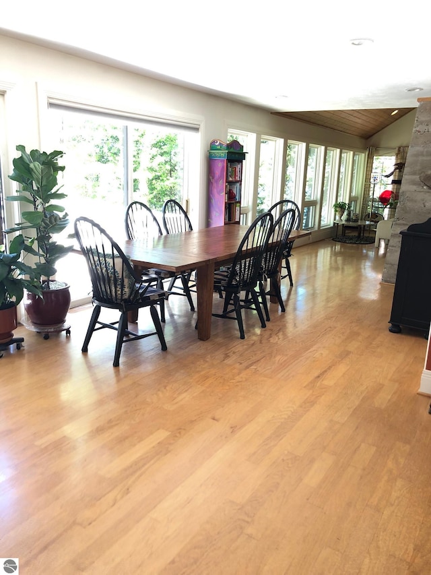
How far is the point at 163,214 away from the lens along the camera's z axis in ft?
15.6

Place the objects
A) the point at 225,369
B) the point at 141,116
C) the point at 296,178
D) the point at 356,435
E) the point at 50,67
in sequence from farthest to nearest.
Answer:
the point at 296,178 → the point at 141,116 → the point at 50,67 → the point at 225,369 → the point at 356,435

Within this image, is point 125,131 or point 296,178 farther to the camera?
point 296,178

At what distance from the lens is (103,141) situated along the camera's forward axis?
461cm

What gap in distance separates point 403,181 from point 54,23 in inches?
164

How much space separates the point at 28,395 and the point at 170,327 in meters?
1.49

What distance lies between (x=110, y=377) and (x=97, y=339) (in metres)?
0.70

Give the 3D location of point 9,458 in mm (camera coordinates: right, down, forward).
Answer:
(-960, 795, 2166)

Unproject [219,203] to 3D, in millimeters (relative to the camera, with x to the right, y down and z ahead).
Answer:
(47, -1065, 5918)

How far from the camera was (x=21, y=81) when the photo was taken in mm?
3570

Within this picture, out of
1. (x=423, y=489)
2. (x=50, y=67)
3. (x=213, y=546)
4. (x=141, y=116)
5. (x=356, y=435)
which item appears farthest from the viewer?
(x=141, y=116)

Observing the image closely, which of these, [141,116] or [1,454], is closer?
[1,454]

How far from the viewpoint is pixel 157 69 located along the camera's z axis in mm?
4398

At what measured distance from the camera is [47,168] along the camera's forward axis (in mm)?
3424

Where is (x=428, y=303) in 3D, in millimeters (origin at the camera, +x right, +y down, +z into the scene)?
(1768, 134, 3850)

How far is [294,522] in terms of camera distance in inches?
72.1

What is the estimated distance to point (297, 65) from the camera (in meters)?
4.01

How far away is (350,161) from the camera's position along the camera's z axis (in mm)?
10828

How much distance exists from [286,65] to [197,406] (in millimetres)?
3033

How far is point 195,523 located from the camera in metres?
1.81

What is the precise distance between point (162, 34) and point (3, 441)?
2.79m

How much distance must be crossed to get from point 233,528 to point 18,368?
1.96 metres

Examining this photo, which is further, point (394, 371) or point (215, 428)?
point (394, 371)
